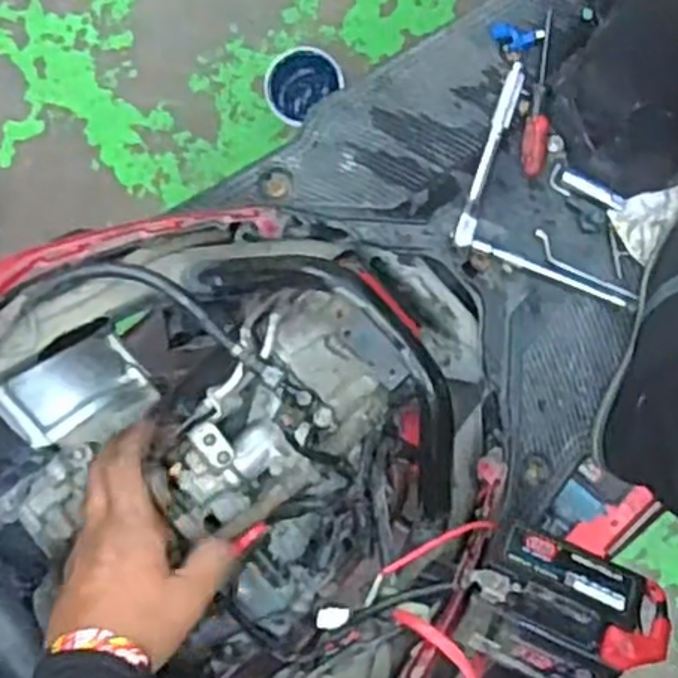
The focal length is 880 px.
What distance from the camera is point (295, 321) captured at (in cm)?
69.0

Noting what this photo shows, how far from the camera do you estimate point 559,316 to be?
0.807 m

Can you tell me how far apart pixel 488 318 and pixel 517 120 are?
192 millimetres

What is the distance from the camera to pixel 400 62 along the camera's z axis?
84.2 cm

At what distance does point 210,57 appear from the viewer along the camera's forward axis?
129.7 cm

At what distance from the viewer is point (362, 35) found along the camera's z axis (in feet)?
4.142

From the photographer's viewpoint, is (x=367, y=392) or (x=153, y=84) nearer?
(x=367, y=392)

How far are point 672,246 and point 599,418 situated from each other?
0.172m

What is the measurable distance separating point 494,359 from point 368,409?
195 millimetres

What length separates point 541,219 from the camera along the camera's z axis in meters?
0.818

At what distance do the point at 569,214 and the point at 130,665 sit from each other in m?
0.532

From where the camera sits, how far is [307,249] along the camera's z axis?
2.793 ft

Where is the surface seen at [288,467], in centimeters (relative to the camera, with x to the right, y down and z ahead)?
(-3.4, 9.2, 65.4)

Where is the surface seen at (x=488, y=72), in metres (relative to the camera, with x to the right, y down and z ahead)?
(0.147, -0.260, 0.835)

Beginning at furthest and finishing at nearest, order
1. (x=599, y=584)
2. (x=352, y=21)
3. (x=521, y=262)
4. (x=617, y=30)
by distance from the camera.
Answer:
(x=352, y=21) > (x=521, y=262) > (x=617, y=30) > (x=599, y=584)

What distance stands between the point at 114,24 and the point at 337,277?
2.872 ft

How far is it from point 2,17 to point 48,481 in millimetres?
887

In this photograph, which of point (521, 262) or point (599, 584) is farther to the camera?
point (521, 262)

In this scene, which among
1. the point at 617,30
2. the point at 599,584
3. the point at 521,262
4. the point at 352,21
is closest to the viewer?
the point at 599,584

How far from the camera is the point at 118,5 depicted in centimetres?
131.3

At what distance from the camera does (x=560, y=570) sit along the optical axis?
60.3 cm

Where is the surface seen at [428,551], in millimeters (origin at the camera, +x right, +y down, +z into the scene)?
(67, 153, 644)

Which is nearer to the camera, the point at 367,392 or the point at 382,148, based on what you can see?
the point at 367,392
